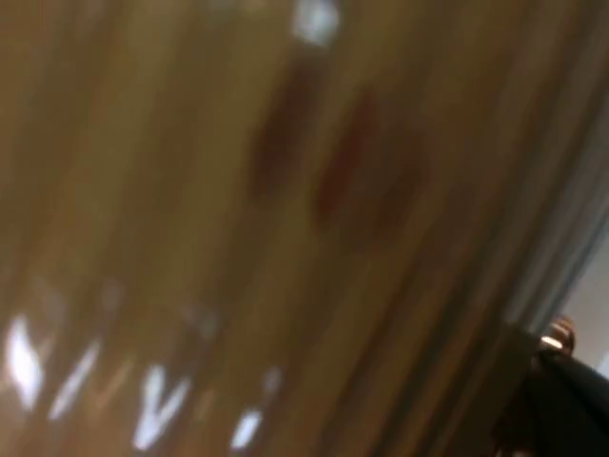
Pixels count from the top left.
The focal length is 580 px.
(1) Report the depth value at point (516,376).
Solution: approx. 108 mm
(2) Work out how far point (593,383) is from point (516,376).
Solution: approx. 13 mm
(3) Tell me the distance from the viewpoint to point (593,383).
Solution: approx. 103 mm
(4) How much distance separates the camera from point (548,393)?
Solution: approx. 101 mm
